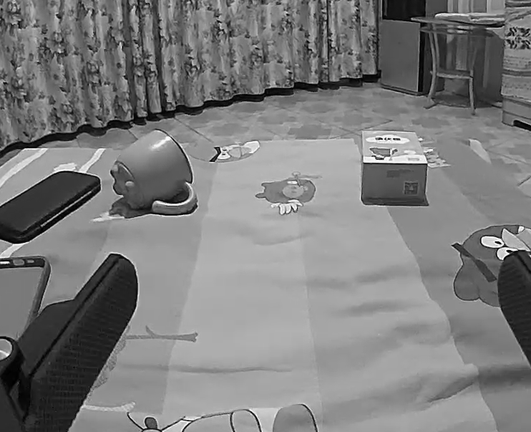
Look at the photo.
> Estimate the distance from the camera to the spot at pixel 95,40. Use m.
About 2.17 m
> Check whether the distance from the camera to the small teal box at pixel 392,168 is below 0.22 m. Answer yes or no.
No
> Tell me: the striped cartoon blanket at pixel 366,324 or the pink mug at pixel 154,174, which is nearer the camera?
The striped cartoon blanket
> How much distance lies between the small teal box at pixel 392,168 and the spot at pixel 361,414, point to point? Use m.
About 0.30 m
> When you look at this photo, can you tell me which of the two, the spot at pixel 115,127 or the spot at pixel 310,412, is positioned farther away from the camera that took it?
The spot at pixel 115,127
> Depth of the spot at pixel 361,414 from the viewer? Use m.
About 0.23 m
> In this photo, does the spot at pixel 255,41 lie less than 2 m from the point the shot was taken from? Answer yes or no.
No
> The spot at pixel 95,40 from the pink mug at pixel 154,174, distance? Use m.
About 2.08 m
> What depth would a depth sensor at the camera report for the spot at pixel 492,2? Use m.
About 2.38 m
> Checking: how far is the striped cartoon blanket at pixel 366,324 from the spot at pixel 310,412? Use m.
About 0.09 m
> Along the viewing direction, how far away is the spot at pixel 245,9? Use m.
About 2.56 m
